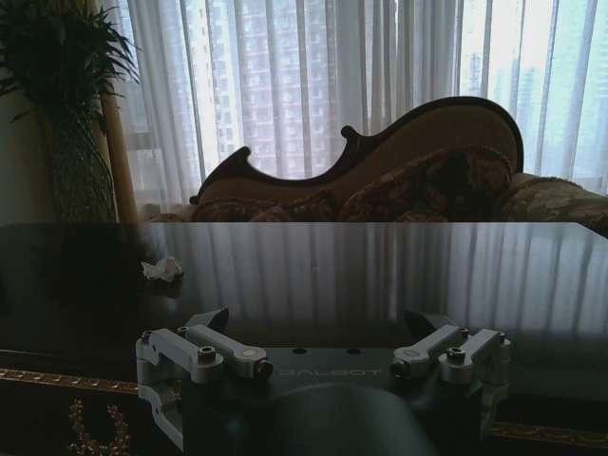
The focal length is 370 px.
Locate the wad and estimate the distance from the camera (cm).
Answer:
(162, 271), 46.1 cm

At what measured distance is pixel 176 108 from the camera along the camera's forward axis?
2.583 m

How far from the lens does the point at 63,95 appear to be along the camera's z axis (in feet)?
6.217

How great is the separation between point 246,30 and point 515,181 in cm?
183.7

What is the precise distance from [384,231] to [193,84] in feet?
7.527

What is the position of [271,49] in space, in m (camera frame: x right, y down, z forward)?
(-0.184, -1.152, 2.359)

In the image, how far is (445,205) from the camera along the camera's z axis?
1534 mm

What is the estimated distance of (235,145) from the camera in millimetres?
2557

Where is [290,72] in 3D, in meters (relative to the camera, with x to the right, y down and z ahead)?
(-0.063, -1.011, 2.374)

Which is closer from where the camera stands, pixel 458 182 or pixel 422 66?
pixel 458 182

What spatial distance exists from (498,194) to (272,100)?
5.066 ft

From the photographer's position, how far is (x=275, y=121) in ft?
8.114

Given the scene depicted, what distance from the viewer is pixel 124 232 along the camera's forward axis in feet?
2.365

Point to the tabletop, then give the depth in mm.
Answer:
[380,275], 442 mm

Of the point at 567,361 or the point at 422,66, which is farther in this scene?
the point at 422,66

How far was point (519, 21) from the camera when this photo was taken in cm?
208.9

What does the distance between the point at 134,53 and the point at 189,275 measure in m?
2.619

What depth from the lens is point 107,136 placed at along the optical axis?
261.9 cm

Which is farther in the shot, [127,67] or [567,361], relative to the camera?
[127,67]
